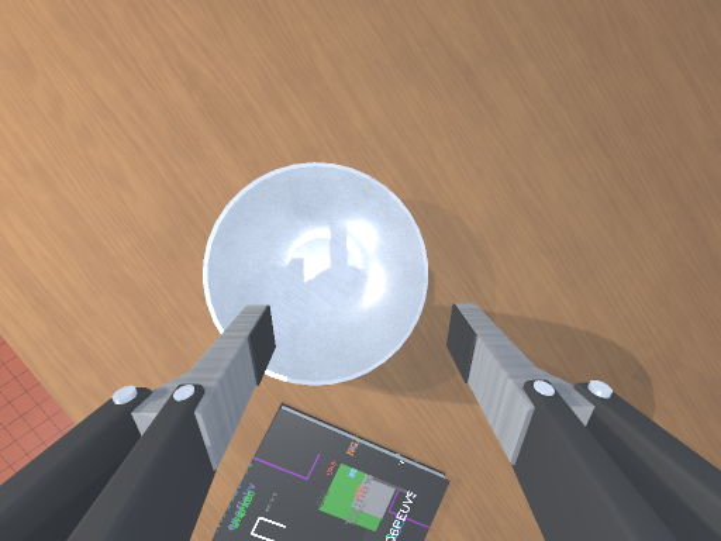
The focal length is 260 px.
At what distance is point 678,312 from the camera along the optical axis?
0.993 ft

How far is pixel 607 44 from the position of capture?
296mm

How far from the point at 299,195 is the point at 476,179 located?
0.181 m

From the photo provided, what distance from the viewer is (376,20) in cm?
25.5

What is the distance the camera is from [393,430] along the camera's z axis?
0.817ft

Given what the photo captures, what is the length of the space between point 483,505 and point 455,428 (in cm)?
8.3

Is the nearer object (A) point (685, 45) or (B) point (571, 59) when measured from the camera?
(B) point (571, 59)

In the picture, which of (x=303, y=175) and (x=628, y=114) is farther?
(x=628, y=114)

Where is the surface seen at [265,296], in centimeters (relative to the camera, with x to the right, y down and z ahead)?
(-8.1, 2.2, 22.1)

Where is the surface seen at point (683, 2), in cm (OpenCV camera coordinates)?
(39.0, -32.3, 31.4)

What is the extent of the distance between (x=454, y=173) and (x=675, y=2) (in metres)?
0.363

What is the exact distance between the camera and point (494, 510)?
10.35 inches

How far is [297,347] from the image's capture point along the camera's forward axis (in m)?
0.212

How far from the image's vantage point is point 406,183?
25.6 centimetres

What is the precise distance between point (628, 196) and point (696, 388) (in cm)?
23.9

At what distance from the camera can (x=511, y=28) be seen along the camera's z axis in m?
0.277

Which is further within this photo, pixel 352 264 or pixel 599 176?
pixel 599 176
